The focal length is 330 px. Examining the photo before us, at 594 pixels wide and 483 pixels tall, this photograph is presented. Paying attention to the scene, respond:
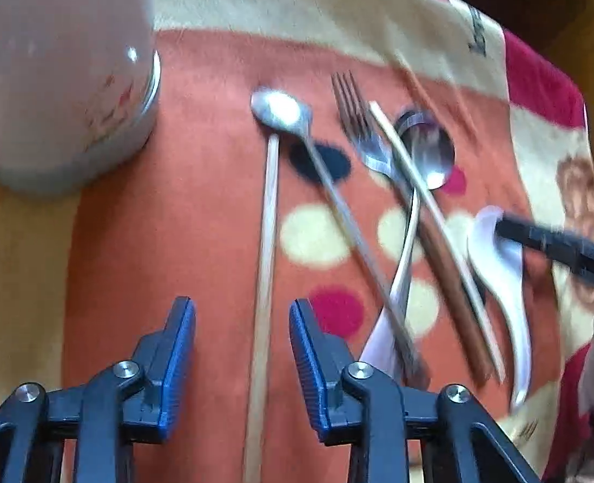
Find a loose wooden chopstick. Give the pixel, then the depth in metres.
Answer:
(265, 249), 0.153 metres

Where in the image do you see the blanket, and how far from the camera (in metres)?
(191,92), 0.164 metres

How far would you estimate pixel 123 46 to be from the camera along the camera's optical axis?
0.089 metres

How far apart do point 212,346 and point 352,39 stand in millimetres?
218

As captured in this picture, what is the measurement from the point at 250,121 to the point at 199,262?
0.269ft

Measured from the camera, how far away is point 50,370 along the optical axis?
103mm

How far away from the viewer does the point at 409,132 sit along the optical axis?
0.619ft

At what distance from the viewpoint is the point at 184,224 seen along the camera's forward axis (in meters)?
0.143

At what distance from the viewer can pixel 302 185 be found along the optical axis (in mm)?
170

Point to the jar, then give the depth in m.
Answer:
(28,54), 0.060 m

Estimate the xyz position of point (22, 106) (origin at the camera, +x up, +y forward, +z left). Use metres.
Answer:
(0.044, 0.074, 0.087)

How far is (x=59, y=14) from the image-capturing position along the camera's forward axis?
58mm

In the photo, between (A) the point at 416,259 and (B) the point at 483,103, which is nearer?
(A) the point at 416,259

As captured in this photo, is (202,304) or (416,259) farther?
(416,259)

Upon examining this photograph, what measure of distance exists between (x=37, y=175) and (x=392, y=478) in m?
0.156

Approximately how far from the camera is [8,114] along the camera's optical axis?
2.86 inches

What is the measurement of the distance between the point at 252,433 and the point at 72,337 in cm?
8.8

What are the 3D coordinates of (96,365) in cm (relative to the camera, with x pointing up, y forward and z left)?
(-5.3, 11.2, 8.0)

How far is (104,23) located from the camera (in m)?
0.074

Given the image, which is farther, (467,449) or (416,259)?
(416,259)
